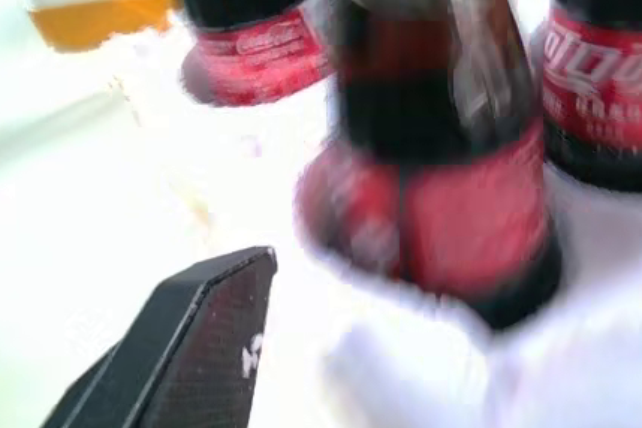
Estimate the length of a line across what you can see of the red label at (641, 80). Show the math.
Actual size ≈ 3.2 cm
Opposite edges: (641, 33), (641, 150)
Apparent size = 150 - 33 = 117 px
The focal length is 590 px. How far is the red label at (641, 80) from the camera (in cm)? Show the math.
Depth = focal length × actual size / apparent size = 590 × 3.2 / 117 = 16.1 cm
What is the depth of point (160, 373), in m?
0.062
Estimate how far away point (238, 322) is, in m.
0.084
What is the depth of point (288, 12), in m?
0.184
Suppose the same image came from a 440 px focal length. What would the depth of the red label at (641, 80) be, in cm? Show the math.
Depth = focal length × actual size / apparent size = 440 × 3.2 / 117 = 12.0 cm
